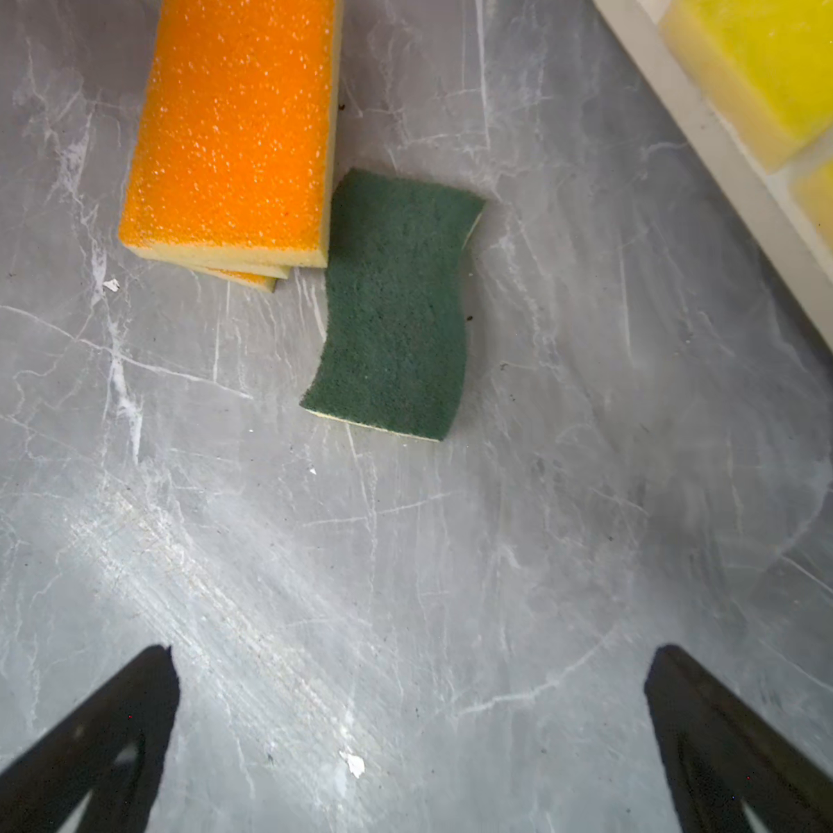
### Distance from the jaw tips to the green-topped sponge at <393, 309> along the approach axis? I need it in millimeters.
151

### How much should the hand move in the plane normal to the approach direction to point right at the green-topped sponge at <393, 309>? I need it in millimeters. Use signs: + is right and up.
-8, 26

